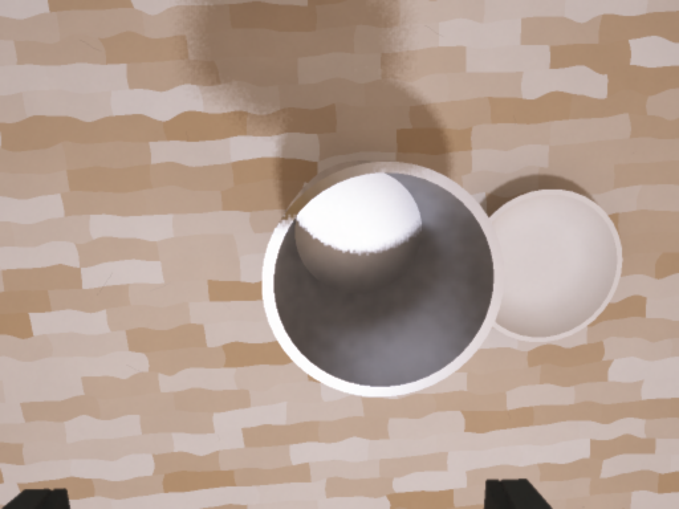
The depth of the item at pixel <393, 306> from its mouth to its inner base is 0.115 meters.
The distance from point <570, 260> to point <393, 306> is 0.117 meters.
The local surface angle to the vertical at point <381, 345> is 3 degrees.
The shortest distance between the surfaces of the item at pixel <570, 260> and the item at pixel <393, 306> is 0.019 meters.
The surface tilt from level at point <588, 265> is 38 degrees.
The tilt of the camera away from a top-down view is 13 degrees.
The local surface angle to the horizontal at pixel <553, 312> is 40 degrees.
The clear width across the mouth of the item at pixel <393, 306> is 0.088 meters.
